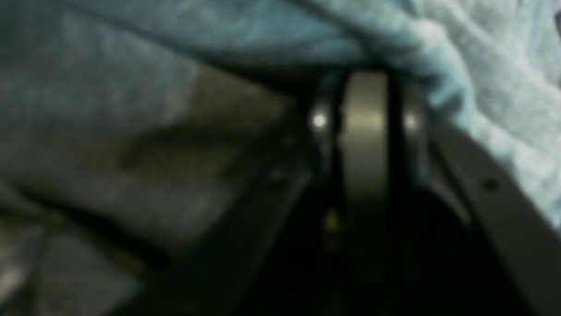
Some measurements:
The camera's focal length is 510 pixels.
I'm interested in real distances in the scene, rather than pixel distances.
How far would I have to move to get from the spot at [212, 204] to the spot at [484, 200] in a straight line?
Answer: Approximately 2 in.
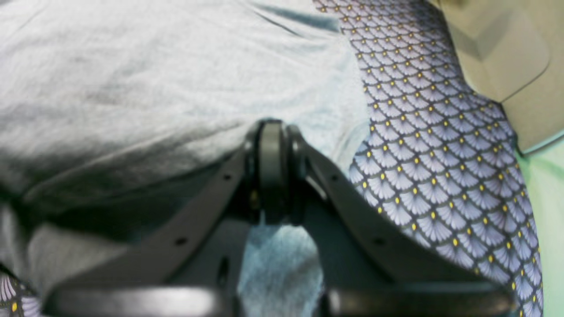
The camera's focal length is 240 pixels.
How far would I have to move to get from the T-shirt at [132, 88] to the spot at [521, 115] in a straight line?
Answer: Approximately 21 in.
